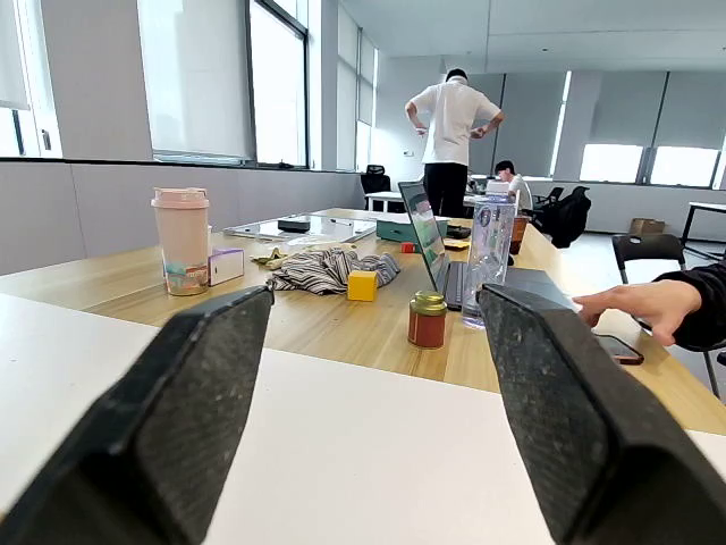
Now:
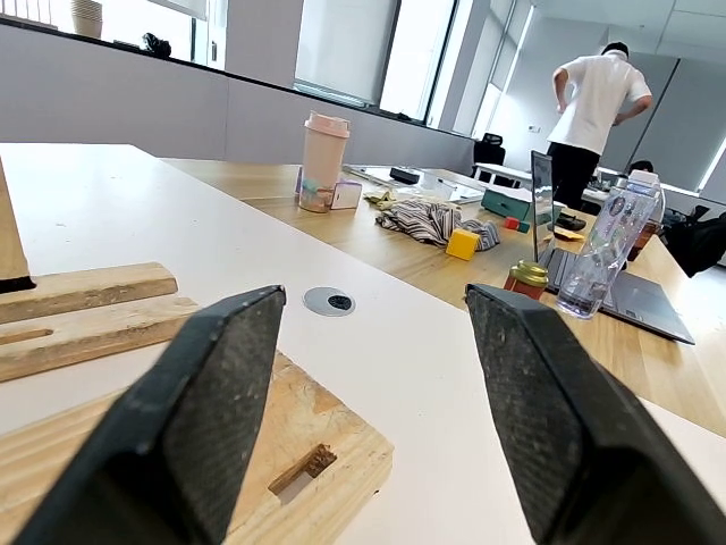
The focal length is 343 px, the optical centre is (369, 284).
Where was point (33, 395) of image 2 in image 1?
out of view
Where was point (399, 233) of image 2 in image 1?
[296, 291]
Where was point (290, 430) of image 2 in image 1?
out of view
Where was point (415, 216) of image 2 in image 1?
[307, 269]
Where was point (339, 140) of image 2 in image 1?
[198, 211]
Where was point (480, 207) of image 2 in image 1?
[376, 238]
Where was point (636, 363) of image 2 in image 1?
hidden
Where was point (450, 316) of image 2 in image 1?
[358, 381]
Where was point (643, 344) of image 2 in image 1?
hidden
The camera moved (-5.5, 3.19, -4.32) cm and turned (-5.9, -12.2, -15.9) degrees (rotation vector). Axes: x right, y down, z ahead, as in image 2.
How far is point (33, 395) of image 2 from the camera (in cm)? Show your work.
Match in image 1: out of view, so can't triangulate
Depth ~ 21.0 cm
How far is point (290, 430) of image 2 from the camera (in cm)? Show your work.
Match in image 1: out of view, so can't triangulate
Depth ~ 19.1 cm
